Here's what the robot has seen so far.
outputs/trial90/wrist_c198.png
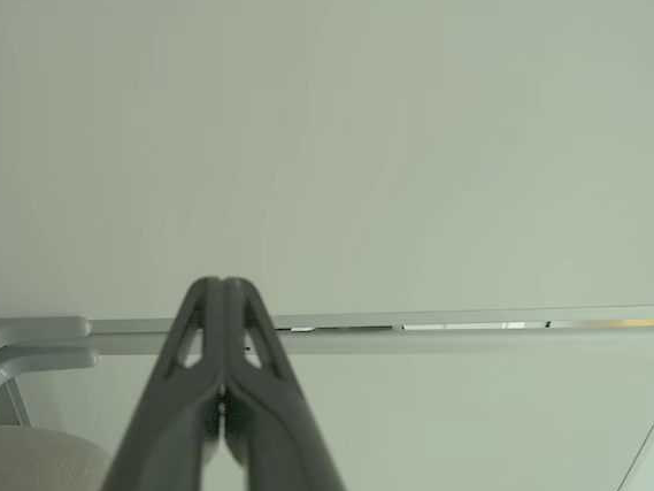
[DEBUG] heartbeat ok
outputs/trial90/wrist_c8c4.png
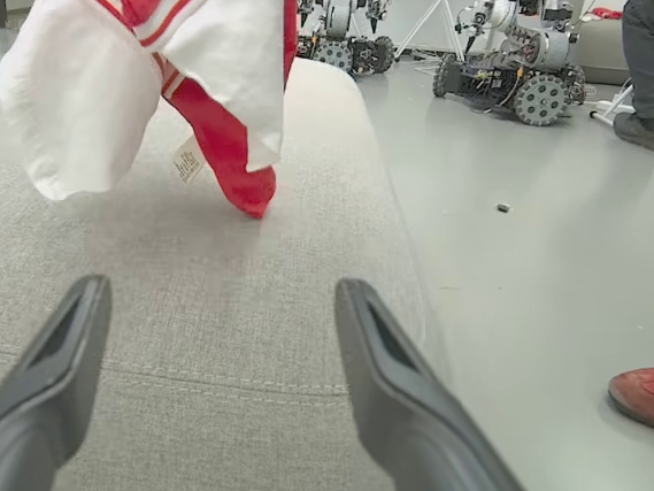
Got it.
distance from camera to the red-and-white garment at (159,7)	25 centimetres
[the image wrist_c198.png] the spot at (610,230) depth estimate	87 centimetres
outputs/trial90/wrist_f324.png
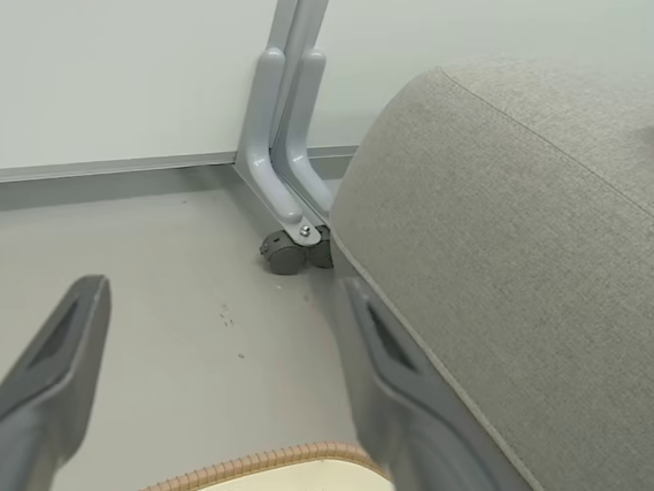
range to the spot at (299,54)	78 centimetres
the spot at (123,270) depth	68 centimetres
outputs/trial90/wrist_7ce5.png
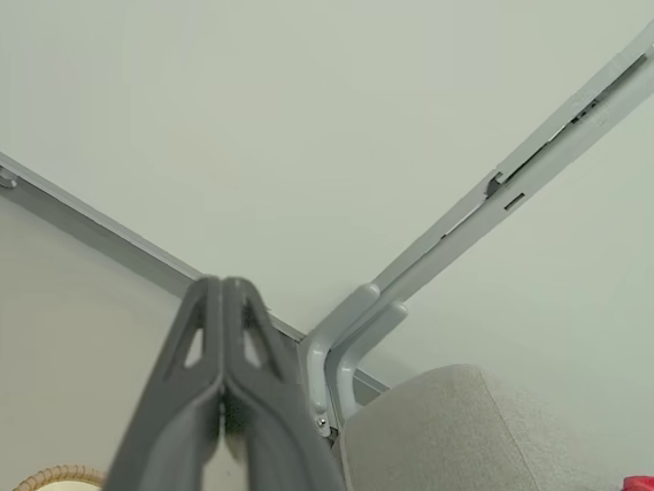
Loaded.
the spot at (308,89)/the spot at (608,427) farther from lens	The spot at (608,427)
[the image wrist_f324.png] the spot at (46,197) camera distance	73 centimetres
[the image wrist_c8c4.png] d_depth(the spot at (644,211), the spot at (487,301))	59 centimetres
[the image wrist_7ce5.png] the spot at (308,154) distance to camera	85 centimetres
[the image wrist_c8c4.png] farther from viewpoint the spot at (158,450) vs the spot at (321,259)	The spot at (321,259)
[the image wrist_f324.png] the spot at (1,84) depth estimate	58 centimetres
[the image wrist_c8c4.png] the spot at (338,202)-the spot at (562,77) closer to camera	The spot at (338,202)
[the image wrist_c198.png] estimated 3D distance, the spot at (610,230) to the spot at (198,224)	57 centimetres
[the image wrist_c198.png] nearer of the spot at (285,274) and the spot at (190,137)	The spot at (190,137)
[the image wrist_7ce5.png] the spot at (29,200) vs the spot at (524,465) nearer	The spot at (524,465)
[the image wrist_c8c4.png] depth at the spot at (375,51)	292 centimetres
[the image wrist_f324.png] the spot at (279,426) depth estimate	59 centimetres
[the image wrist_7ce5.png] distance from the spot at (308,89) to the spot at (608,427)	95 centimetres
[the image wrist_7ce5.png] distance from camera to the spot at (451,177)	90 centimetres
